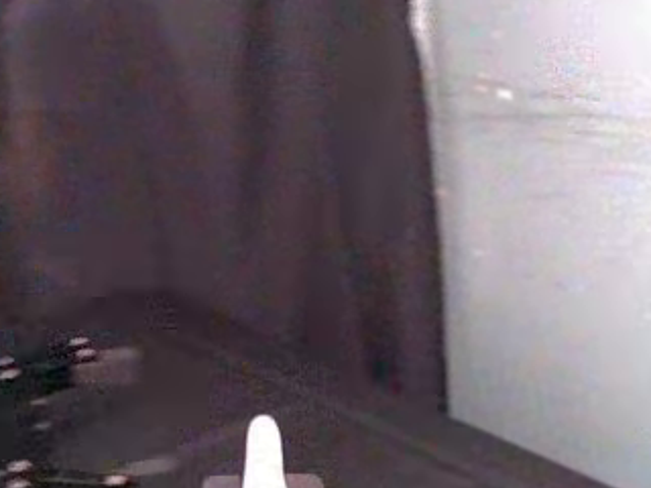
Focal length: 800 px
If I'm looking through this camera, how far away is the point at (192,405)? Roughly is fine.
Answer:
25 in
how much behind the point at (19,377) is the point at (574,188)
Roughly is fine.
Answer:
17 in
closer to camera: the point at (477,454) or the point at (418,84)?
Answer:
the point at (477,454)
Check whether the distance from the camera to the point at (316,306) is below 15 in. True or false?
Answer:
false
